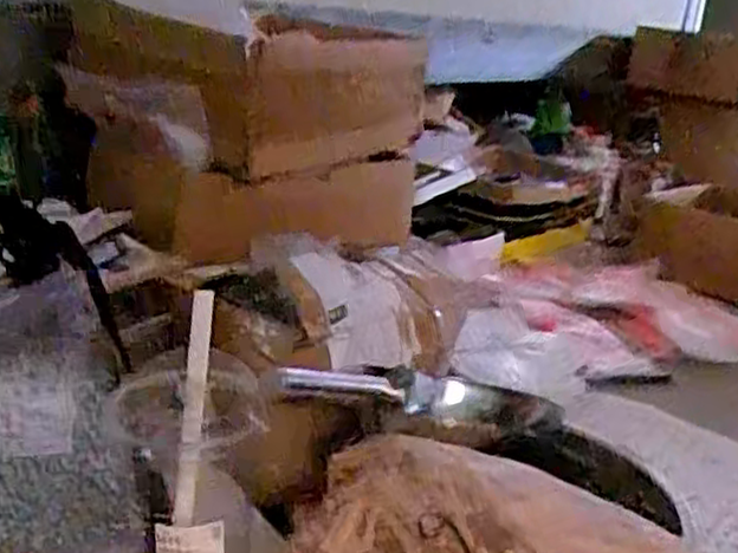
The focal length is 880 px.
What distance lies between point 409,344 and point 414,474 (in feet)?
0.739

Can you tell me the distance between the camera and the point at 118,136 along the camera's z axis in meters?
0.763

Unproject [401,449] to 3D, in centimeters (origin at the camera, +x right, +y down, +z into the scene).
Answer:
(1.9, 10.3, 52.2)

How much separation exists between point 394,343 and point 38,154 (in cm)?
37.9

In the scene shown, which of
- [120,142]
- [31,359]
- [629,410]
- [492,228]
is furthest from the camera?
[492,228]

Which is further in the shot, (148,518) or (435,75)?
(435,75)

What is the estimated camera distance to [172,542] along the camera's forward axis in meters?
0.489

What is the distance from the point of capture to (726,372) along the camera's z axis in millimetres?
998

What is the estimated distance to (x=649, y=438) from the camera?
80.7 centimetres

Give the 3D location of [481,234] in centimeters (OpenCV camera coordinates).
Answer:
(15.5, -5.8, 121.1)

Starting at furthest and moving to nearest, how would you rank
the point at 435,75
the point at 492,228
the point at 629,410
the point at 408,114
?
the point at 435,75 > the point at 492,228 > the point at 408,114 > the point at 629,410

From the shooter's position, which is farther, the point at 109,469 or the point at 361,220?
the point at 361,220

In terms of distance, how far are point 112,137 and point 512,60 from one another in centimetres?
91.5

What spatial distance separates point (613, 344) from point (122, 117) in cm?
60.3

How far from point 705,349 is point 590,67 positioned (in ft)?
3.243

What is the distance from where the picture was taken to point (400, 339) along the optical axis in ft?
2.330

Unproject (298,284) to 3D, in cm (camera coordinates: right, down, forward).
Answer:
(-5.1, 0.6, 63.4)

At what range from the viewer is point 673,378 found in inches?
39.12

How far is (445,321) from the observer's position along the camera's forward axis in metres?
0.753

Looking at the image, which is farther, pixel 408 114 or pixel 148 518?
pixel 408 114

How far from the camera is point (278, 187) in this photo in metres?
0.809

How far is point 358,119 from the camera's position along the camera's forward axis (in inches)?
32.88

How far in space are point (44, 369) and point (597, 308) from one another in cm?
73.1
